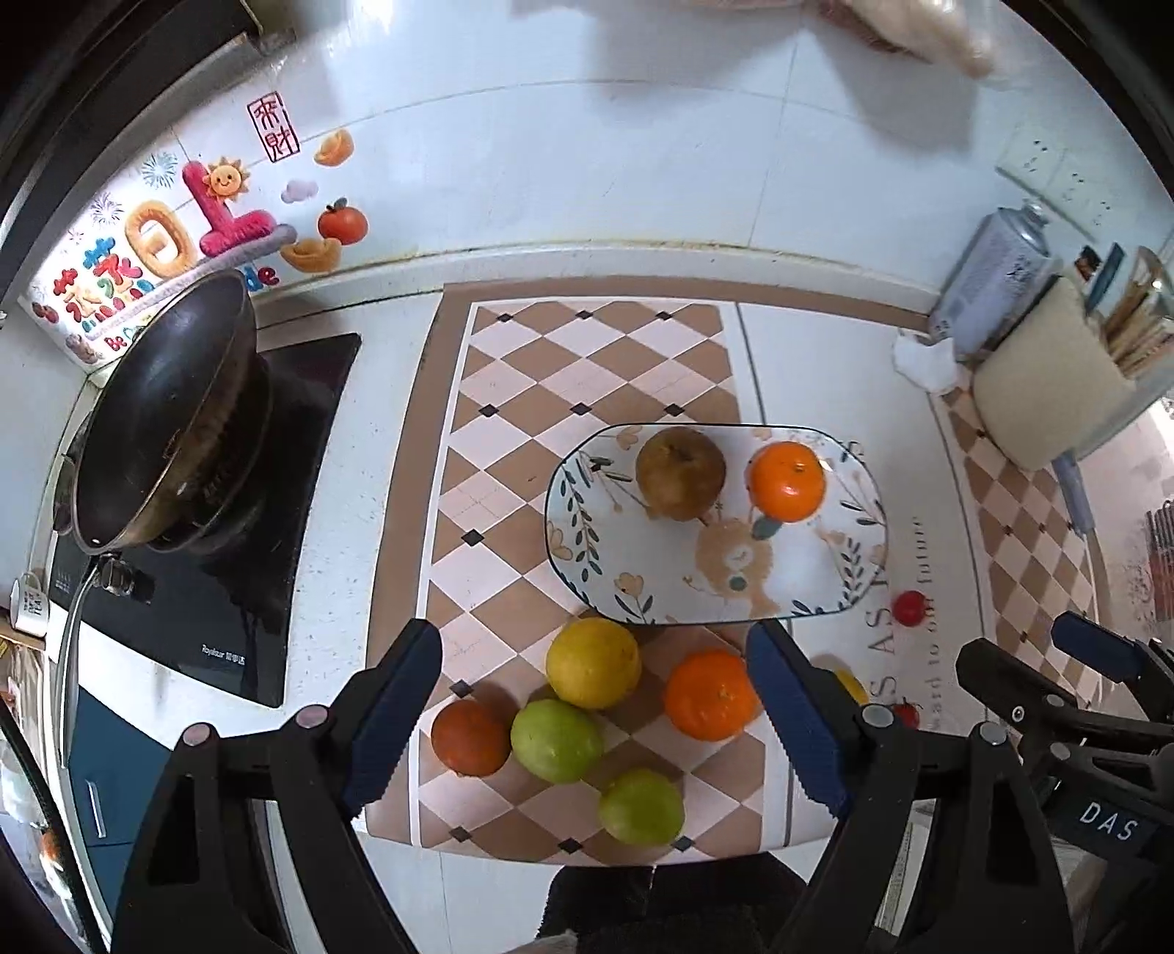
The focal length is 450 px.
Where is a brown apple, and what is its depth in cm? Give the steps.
Position in the image: (681, 474)
Edges: (680, 426), (680, 521)
Size in pixels = 521 - 426 = 95 px
Physical size ~ 6.7 cm
Distance from the camera = focal length * physical size / size in pixels = 450 * 6.7 / 95 = 31.7 cm
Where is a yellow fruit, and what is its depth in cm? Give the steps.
Position in the image: (593, 663)
Edges: (549, 646), (638, 682)
Size in pixels = sqrt((638 - 549)**2 + (682 - 646)**2) = 96 px
Physical size ~ 6.1 cm
Distance from the camera = focal length * physical size / size in pixels = 450 * 6.1 / 96 = 28.6 cm
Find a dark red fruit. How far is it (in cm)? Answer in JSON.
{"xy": [470, 736], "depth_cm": 25.3}
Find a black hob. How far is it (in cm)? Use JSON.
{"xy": [221, 588], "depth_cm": 33.2}
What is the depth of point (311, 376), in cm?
42.5
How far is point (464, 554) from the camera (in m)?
0.349
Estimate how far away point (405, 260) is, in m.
0.433
